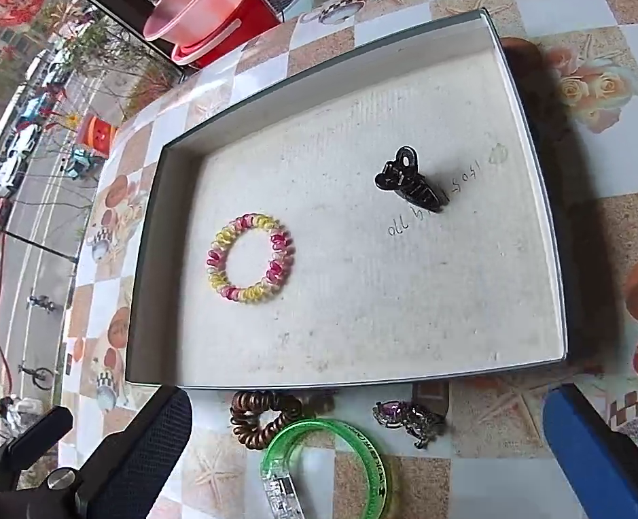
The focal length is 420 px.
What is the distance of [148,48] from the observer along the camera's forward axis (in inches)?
49.35

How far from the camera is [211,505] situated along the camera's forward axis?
0.819 feet

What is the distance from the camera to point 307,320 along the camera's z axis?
0.811 feet

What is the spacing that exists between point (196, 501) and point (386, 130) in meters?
0.290

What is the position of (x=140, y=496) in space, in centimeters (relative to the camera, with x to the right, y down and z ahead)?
(-4.3, 5.4, 8.0)

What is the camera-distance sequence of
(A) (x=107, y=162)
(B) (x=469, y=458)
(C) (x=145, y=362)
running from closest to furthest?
(B) (x=469, y=458) → (C) (x=145, y=362) → (A) (x=107, y=162)

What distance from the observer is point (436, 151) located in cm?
23.3

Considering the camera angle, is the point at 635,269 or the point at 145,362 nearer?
the point at 635,269

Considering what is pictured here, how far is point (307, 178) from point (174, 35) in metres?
1.038

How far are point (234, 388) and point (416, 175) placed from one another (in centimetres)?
15.3

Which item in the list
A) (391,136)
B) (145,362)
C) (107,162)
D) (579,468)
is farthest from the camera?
(107,162)

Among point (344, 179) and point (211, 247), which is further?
point (211, 247)

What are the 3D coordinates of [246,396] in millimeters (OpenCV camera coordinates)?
(-45, 81, 238)

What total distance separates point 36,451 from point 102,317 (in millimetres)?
216

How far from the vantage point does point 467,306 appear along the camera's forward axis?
19.7cm

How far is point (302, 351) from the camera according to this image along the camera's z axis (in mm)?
243

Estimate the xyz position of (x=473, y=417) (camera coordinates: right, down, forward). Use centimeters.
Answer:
(7.3, 7.6, 18.0)

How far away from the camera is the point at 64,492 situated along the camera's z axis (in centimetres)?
6.4

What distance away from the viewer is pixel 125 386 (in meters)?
0.343

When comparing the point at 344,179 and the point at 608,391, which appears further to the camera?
the point at 344,179

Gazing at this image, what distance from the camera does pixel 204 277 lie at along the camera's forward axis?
0.313 metres

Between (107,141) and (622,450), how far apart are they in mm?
1318

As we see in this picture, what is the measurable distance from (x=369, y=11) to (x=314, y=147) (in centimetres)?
13.8
